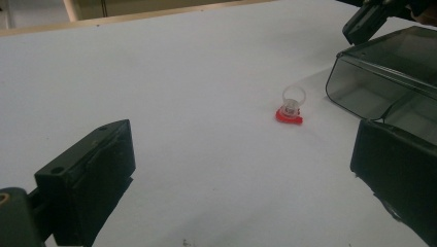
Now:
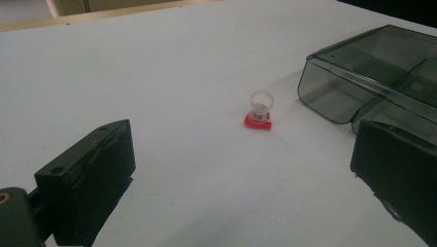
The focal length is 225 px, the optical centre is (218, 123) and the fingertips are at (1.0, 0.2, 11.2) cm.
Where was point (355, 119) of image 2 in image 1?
[387, 115]
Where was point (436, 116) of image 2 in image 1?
out of view
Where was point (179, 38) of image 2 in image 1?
[205, 39]
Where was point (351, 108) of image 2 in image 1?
[382, 105]
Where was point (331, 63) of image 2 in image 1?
[362, 59]
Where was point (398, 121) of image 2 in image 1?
[428, 120]
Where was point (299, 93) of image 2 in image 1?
[327, 90]
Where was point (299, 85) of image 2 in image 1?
[327, 83]
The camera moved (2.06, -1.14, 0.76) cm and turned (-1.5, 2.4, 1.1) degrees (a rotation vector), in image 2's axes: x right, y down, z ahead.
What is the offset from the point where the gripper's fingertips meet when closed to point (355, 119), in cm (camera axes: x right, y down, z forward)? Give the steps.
Match in image 1: (387, 115)
Lens distortion: small, but the parallax is too slight for a reliable depth
Depth by eye ≈ 18.9 cm
Right of the camera = (x − centre x) × depth ÷ focal length = (355 − 218) × 18.9 ÷ 225 = 11.5 cm
Down from the camera = (y − centre y) × depth ÷ focal length = (119 − 123) × 18.9 ÷ 225 = -0.3 cm
Offset = (right, down, depth) − fingertips = (11.5, -0.3, 18.9) − (1.0, 0.2, 11.2) = (10.5, -0.5, 7.7) cm
Would the fingertips close on that exact spot? no
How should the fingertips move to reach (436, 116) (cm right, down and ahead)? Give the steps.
Match in image 1: out of view, so can't triangulate
Depth by eye ≈ 14.9 cm
Right of the camera ≈ 14.6 cm
Down from the camera ≈ -0.5 cm
Offset = (right, down, depth) − fingertips = (14.6, -0.5, 14.9) − (1.0, 0.2, 11.2) = (13.6, -0.7, 3.7) cm
Would the fingertips close on that exact spot? no
